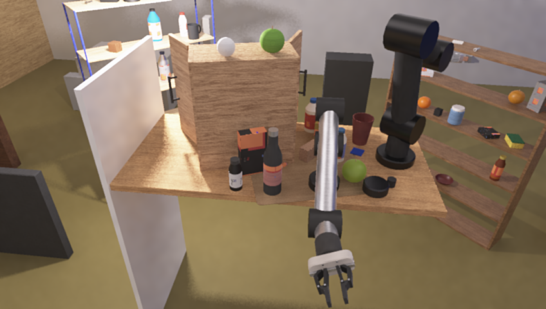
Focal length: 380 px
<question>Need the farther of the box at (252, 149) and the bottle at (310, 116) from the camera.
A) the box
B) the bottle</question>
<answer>B</answer>
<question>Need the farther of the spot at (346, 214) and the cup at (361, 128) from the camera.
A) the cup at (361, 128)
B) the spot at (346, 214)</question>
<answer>B</answer>
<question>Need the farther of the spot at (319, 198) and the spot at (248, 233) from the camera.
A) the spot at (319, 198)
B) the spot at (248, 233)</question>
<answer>B</answer>
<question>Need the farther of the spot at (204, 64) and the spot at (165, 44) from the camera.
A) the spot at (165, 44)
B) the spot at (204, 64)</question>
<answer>A</answer>
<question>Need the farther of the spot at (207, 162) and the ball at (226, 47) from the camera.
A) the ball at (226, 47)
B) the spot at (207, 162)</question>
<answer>B</answer>
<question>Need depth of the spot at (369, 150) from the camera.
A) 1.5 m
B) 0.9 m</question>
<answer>A</answer>
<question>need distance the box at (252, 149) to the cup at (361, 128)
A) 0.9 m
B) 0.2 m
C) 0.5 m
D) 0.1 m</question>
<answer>C</answer>
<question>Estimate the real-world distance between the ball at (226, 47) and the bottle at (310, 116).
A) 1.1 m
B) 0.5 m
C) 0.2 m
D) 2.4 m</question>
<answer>B</answer>
